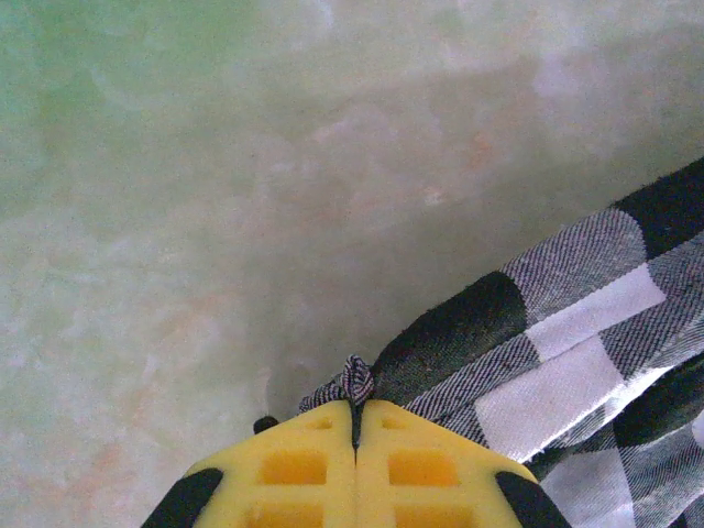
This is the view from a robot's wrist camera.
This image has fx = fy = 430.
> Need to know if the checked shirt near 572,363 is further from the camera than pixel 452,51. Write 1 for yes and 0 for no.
0
